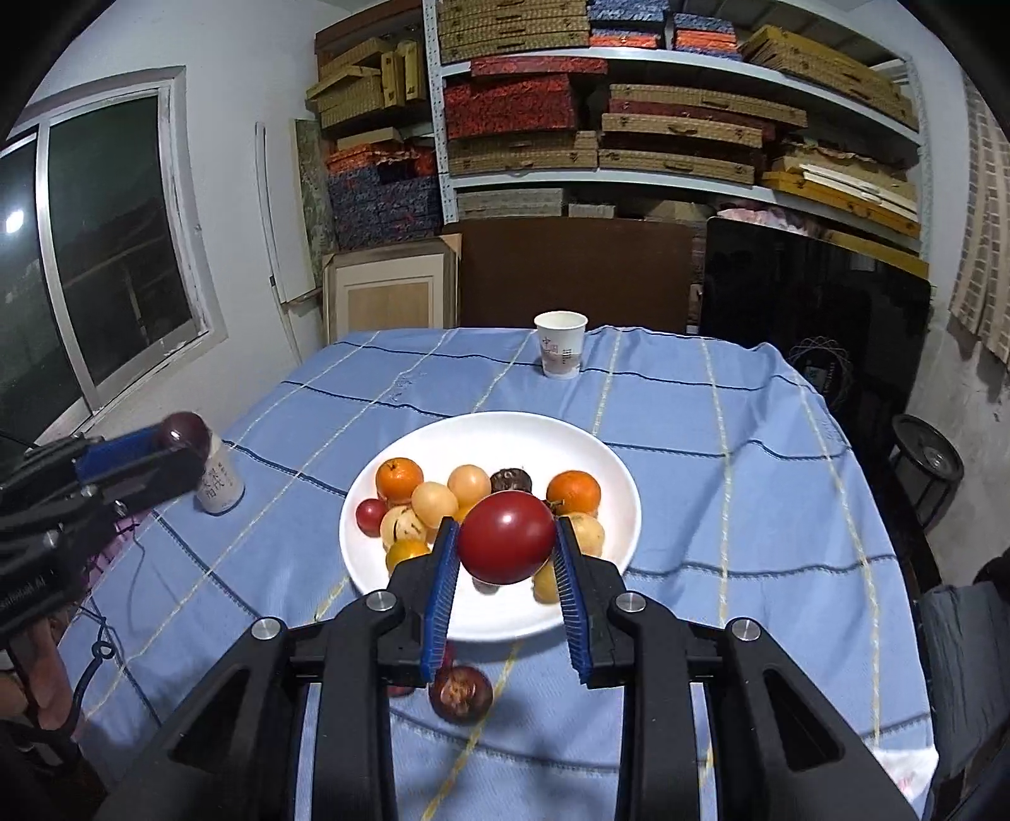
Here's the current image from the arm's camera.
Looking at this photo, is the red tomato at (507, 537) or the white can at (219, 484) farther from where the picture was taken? the white can
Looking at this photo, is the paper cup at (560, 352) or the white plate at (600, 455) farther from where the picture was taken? the paper cup
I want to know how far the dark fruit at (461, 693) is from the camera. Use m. approximately 0.205 m
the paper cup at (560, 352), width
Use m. approximately 0.061 m
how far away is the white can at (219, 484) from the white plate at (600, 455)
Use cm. approximately 42.4 cm
